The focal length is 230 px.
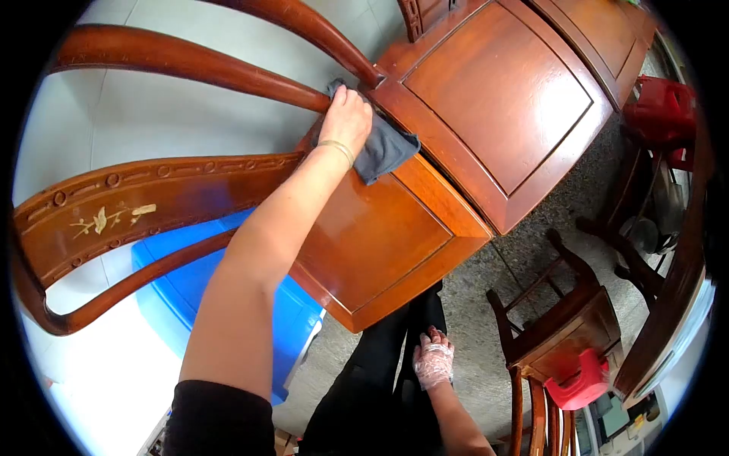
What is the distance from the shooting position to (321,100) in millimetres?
303

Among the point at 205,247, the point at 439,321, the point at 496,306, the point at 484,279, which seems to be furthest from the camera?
the point at 484,279

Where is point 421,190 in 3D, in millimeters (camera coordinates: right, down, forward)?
(96, -65, 397)

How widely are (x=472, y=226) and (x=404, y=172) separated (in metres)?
0.158

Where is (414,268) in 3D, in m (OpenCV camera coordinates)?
(0.096, 0.081, 0.461)

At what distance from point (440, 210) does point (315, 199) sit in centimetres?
23.4

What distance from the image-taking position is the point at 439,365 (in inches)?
16.91

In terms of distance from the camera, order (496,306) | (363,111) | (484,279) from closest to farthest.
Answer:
(363,111)
(496,306)
(484,279)

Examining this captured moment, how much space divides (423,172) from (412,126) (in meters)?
0.083

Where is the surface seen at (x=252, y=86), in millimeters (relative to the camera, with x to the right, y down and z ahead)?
(-121, -149, 191)

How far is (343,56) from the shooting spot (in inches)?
9.25

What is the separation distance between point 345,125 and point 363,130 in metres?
0.029

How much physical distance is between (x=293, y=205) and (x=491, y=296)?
37.60 inches

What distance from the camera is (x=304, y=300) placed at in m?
0.537

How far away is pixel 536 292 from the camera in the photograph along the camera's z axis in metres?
0.843

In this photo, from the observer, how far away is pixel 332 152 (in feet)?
0.962

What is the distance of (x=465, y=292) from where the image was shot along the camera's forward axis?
937mm

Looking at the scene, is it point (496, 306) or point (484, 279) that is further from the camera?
point (484, 279)

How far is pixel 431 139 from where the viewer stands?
0.368 metres

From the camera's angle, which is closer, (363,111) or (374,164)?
(363,111)

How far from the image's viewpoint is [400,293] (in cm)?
49.3

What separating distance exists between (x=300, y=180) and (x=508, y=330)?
835 mm
